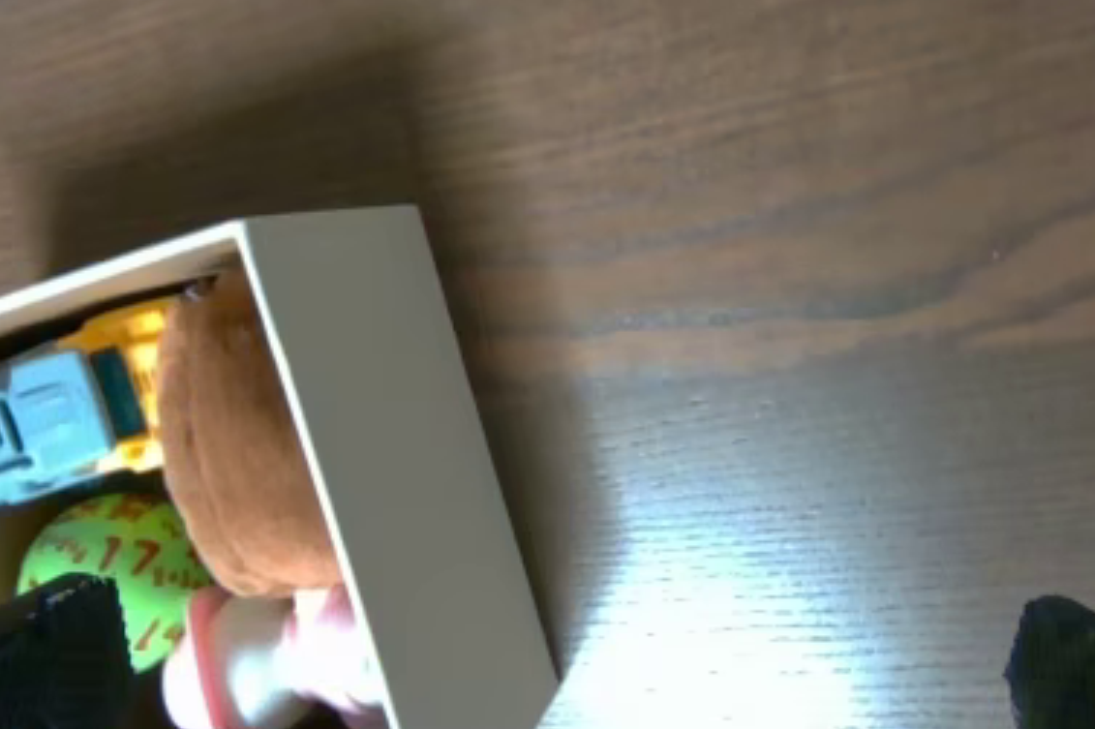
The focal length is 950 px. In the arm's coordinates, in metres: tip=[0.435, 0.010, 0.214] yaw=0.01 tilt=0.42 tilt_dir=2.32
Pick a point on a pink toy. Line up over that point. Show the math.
Pink toy: pixel (274, 654)
Spot straight below the gripper: (764, 345)
Gap right in the image: about -0.161 m
Gap up in the image: about -0.112 m
Image right, in the arm's axes = (cos(yaw), sin(yaw)) = (cos(0.01), sin(0.01)) = (1.000, 0.010)
Image up, in the arm's axes = (-sin(yaw), cos(yaw)) = (-0.010, 1.000)
Move = gap right * image right + gap up * image up = -0.161 * (1.000, 0.010) + (-0.112) * (-0.010, 1.000) = (-0.160, -0.114) m
Target = tip + move = (0.435, 0.010) + (-0.160, -0.114) = (0.275, -0.104) m
Distance to move = sqrt((-0.160)^2 + (-0.114)^2) = 0.196 m
Already lined up (within 0.02 m)? 0.196 >= 0.02, so no
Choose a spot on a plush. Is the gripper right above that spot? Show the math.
Plush: pixel (236, 474)
Spot straight below the gripper: (764, 345)
Gap right in the image: about -0.143 m
Gap up in the image: about -0.034 m
Image right, in the arm's axes = (cos(yaw), sin(yaw)) = (cos(0.01), sin(0.01)) = (1.000, 0.010)
Image up, in the arm's axes = (-sin(yaw), cos(yaw)) = (-0.010, 1.000)
Move = gap right * image right + gap up * image up = -0.143 * (1.000, 0.010) + (-0.034) * (-0.010, 1.000) = (-0.143, -0.035) m
Target = tip + move = (0.435, 0.010) + (-0.143, -0.035) = (0.292, -0.025) m
Distance to move = sqrt((-0.143)^2 + (-0.035)^2) = 0.147 m
Lined up (within 0.02 m)? 0.147 >= 0.02, so no
